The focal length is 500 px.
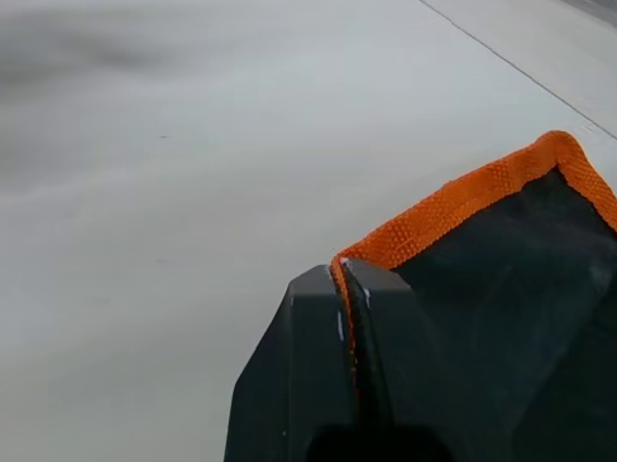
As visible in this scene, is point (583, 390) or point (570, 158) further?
point (570, 158)

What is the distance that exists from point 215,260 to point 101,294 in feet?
0.110

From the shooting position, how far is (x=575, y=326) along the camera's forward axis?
13.8 centimetres

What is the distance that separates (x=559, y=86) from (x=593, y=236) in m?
0.141

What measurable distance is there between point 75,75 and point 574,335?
0.208 meters

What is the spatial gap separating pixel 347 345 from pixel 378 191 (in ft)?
0.376

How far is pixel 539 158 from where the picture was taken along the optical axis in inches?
6.82

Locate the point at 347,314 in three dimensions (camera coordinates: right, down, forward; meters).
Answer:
(0.006, 0.012, 0.072)

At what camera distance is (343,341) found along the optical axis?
0.216ft

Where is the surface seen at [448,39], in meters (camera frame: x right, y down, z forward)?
(0.080, -0.109, 0.290)

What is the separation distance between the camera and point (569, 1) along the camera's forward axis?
0.358m

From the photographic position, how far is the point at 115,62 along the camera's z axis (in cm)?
22.0

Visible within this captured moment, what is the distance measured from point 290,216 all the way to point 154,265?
0.152ft

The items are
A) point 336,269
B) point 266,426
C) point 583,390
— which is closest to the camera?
point 266,426

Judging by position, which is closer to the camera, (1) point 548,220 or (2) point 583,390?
(2) point 583,390

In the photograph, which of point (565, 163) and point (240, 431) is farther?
point (565, 163)

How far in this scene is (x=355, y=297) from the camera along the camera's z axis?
0.251 ft

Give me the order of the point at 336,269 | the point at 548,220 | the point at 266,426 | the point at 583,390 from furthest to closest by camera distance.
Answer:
the point at 548,220, the point at 583,390, the point at 336,269, the point at 266,426

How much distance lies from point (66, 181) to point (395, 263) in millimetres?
112

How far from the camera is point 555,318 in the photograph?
13.7 centimetres

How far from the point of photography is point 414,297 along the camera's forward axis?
0.076 meters

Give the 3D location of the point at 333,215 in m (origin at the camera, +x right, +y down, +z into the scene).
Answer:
(0.008, -0.005, 0.164)

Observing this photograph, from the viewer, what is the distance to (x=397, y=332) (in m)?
0.068
